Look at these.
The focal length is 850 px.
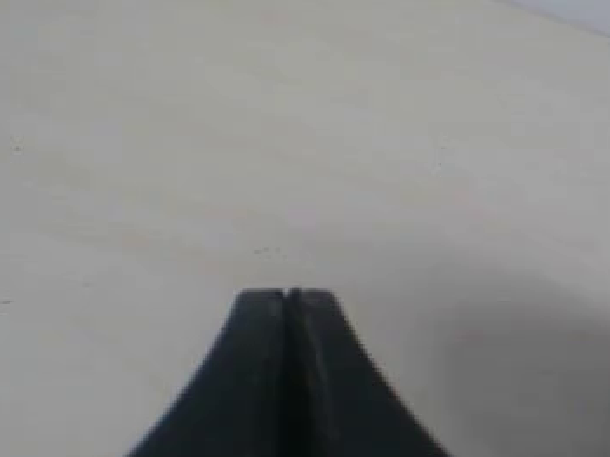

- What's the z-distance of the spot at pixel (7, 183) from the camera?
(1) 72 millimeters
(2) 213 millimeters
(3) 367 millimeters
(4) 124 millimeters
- 3
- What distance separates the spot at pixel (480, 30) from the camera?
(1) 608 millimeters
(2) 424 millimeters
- 1
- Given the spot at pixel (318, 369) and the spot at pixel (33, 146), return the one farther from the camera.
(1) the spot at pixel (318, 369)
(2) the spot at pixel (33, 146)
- 2
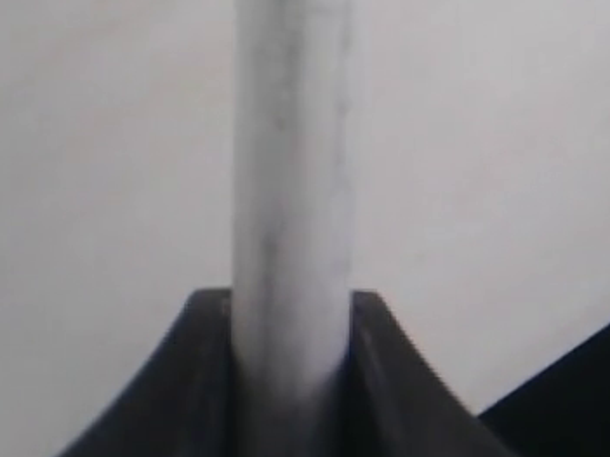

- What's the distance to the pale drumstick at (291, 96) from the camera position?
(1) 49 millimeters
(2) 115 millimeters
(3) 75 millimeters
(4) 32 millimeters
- 3
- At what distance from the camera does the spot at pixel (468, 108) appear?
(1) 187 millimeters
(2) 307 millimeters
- 2
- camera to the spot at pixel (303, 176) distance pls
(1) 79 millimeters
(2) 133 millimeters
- 1
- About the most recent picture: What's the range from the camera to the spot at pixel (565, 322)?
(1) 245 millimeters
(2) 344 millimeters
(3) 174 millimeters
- 2
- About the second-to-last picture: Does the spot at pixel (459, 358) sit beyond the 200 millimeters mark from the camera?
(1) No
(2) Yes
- 2
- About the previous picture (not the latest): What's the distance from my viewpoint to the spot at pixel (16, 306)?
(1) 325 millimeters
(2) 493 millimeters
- 1
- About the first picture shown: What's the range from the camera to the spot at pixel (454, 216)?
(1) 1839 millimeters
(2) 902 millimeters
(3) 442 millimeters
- 3
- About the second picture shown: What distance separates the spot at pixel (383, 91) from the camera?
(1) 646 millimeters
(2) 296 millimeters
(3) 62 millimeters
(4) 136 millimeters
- 2
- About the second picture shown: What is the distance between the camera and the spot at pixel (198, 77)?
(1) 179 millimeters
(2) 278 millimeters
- 2
